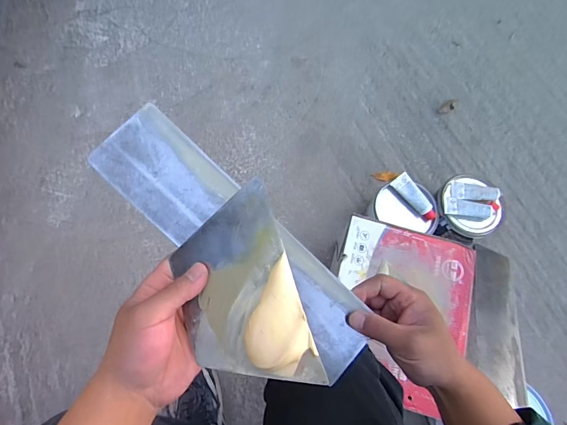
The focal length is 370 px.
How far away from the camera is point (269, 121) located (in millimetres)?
1041

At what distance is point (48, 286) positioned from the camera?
0.859m

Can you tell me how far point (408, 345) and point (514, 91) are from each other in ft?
3.666

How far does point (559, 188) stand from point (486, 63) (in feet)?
1.478

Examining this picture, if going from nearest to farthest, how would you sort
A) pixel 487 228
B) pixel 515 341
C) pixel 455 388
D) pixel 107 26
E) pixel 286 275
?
pixel 286 275 < pixel 455 388 < pixel 515 341 < pixel 487 228 < pixel 107 26

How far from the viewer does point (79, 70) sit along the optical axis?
1093mm

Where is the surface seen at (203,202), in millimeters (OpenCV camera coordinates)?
(-83, -10, 381)

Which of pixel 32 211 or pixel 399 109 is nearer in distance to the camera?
pixel 32 211

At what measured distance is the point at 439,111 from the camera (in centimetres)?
108.8

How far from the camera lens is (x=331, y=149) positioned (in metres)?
1.018

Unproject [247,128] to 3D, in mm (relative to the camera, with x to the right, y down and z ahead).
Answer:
(-102, -235, 1028)

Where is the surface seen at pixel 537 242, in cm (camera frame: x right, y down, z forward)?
(66.4, 8.0, 95.9)

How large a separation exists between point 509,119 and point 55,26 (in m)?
1.441

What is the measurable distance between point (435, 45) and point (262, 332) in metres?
1.215

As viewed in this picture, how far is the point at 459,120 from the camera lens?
107.9 centimetres

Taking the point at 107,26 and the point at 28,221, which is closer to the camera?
the point at 28,221

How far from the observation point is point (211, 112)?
1.046 metres

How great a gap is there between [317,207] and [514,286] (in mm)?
517

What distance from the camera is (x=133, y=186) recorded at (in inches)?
14.70

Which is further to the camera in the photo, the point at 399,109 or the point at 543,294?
the point at 399,109

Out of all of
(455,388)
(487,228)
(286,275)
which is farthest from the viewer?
(487,228)

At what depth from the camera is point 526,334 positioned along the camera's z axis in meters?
0.878

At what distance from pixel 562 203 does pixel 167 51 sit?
1.227 metres
